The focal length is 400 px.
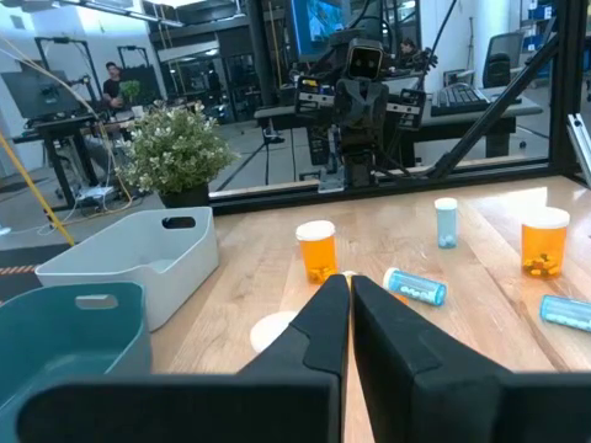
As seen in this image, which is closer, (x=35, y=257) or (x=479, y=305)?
(x=479, y=305)

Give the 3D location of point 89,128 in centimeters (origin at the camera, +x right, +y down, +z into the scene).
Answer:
(-216.9, -98.0, 429.2)

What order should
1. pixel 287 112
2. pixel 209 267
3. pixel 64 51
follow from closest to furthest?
pixel 209 267
pixel 287 112
pixel 64 51

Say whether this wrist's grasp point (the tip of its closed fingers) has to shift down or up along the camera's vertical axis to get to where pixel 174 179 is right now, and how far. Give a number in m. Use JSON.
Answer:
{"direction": "up", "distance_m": 0.087}

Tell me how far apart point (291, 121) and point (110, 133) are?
3.835 metres

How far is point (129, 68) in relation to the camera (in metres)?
4.721

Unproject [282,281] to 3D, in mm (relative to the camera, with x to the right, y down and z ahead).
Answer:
(-15, 75, 499)

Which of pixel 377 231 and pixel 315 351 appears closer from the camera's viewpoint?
pixel 315 351

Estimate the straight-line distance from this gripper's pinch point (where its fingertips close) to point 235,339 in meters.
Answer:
0.317

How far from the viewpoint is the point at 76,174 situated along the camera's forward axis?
4347 millimetres

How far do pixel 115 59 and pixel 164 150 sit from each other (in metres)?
4.960

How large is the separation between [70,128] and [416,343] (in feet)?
15.003

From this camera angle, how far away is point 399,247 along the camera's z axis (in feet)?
1.739

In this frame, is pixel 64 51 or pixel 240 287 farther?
pixel 64 51

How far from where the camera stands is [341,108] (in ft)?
1.801

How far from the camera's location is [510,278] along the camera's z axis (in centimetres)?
41.5

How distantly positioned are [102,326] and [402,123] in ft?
1.514

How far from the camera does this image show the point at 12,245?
11.997 ft

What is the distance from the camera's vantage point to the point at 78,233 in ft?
11.699

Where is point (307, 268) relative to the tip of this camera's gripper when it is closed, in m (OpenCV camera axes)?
(-0.001, 0.037, 0.368)

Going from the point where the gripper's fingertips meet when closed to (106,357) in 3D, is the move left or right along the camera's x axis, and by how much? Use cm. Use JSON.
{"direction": "left", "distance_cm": 20.2}

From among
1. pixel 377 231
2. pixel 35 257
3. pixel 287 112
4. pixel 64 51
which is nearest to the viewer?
pixel 377 231

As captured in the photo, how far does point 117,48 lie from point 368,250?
5242mm

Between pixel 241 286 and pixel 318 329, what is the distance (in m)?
0.440

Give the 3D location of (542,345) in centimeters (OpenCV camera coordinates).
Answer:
(20.4, 10.2, 31.7)

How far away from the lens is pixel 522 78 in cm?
63.9

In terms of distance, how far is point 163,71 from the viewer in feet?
15.977
